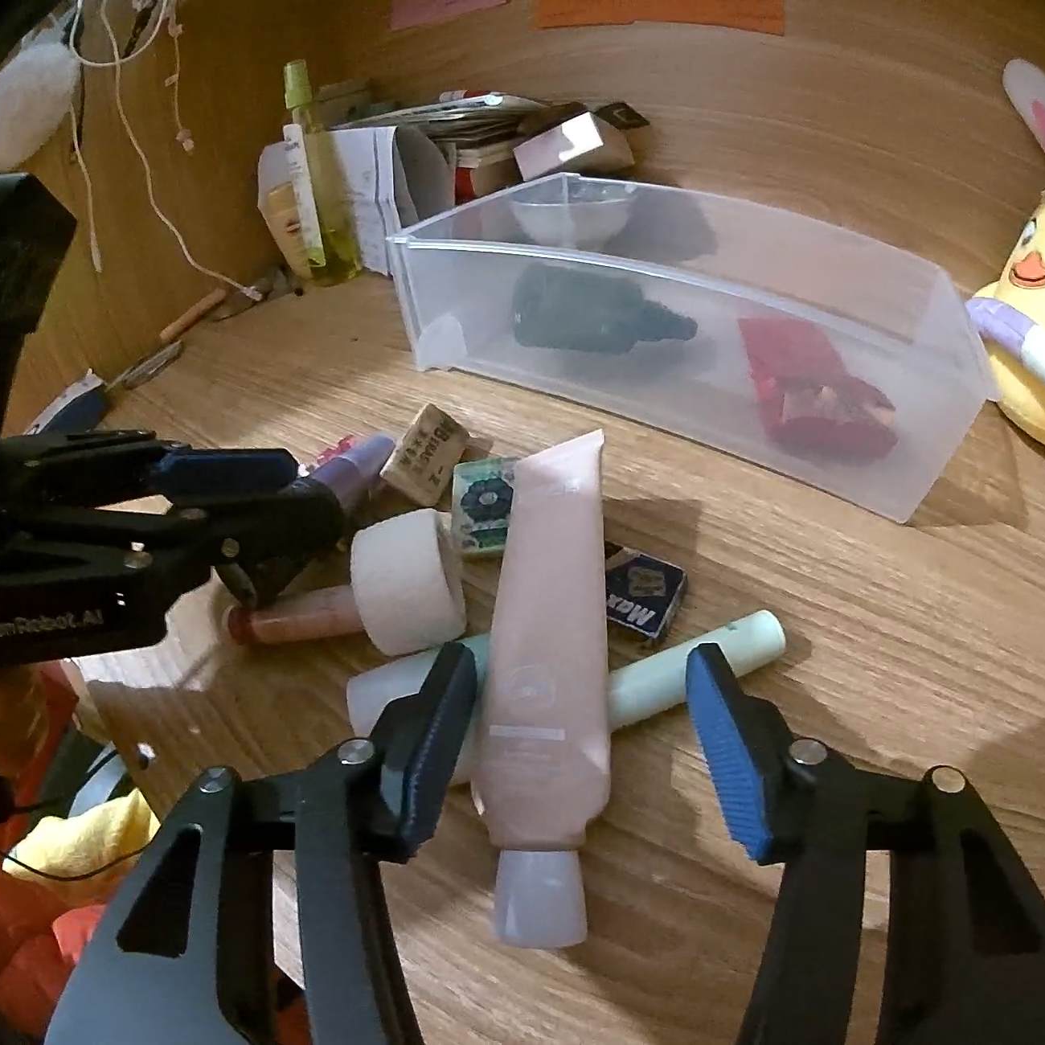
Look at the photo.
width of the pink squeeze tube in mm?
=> about 31 millimeters
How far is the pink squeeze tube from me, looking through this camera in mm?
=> about 110 millimeters
